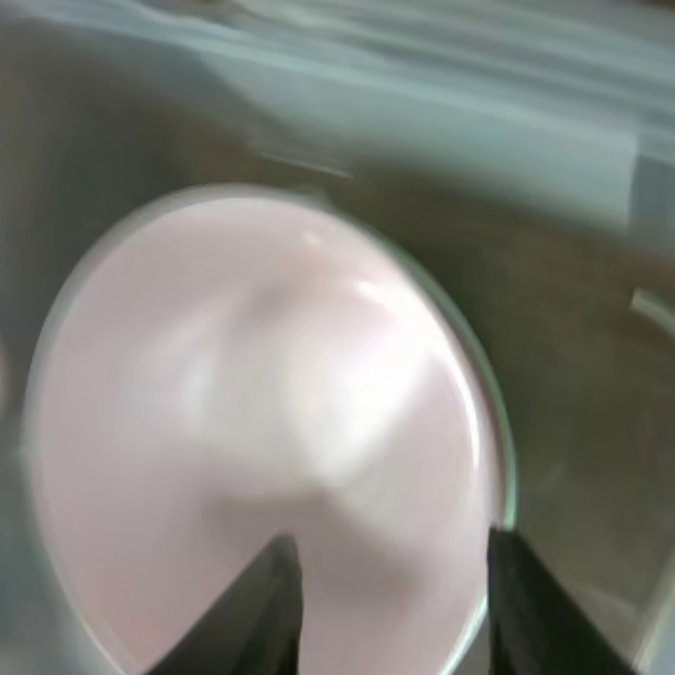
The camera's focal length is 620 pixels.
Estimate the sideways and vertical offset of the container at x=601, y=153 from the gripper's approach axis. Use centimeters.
5.7 cm to the right / 4.9 cm up
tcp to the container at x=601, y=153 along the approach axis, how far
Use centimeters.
~9.2 cm
